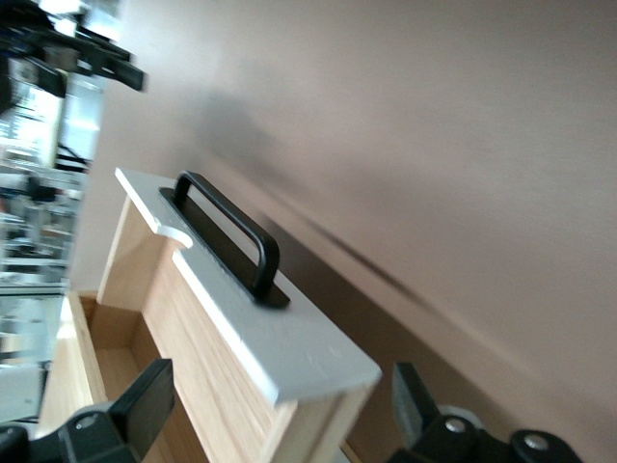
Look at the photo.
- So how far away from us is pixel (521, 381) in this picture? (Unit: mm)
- The estimated depth of pixel (521, 381) from the camera is 231 mm.
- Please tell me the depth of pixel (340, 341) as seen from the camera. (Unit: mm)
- In camera coordinates, pixel (340, 341) has a depth of 230 mm.
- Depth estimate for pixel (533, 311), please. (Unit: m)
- Pixel (533, 311) appears at a camera distance of 0.229 m.
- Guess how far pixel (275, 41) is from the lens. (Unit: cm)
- The distance between the lens and pixel (275, 41) is 47.6 cm.
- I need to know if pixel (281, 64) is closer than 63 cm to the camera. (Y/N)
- Y
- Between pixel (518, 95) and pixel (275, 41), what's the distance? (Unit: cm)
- Between pixel (518, 95) and pixel (275, 41), the distance is 33.1 cm.
